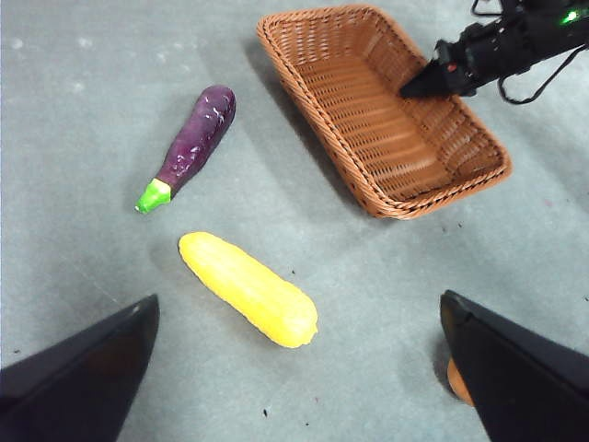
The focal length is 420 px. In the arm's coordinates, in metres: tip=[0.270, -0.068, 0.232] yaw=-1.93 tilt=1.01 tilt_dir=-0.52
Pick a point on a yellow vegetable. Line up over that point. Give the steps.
Yellow vegetable: pixel (248, 286)
Going straight down, the gripper lands at: (226, 432)
Gap right in the picture ≈ 0.003 m
Gap up in the picture ≈ 0.096 m
Picture right, in the arm's axes = (cos(yaw), sin(yaw)) = (cos(-1.93), sin(-1.93)) = (-0.352, -0.936)
Picture up, in the arm's axes = (-sin(yaw), cos(yaw)) = (0.936, -0.352)
Move = gap right × picture right + gap up × picture up = 0.003 × (-0.352, -0.936) + 0.096 × (0.936, -0.352) = (0.089, -0.037) m
Target = tip + move = (0.270, -0.068) + (0.089, -0.037) = (0.359, -0.105) m
Length of the move = √(0.089² + (-0.037)²) = 0.096 m
Already lined up (within 0.02 m)? 0.096 ≥ 0.02, so no
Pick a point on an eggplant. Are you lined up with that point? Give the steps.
Eggplant: pixel (192, 144)
Going straight down, the gripper lands at: (226, 432)
Gap right in the picture ≈ -0.060 m
Gap up in the picture ≈ 0.235 m
Picture right, in the arm's axes = (cos(yaw), sin(yaw)) = (cos(-1.93), sin(-1.93)) = (-0.352, -0.936)
Picture up, in the arm's axes = (-sin(yaw), cos(yaw)) = (0.936, -0.352)
Move = gap right × picture right + gap up × picture up = -0.060 × (-0.352, -0.936) + 0.235 × (0.936, -0.352) = (0.241, -0.027) m
Target = tip + move = (0.270, -0.068) + (0.241, -0.027) = (0.511, -0.095) m
Length of the move = √(0.241² + (-0.027)²) = 0.243 m
Lined up (within 0.02 m)? 0.243 ≥ 0.02, so no
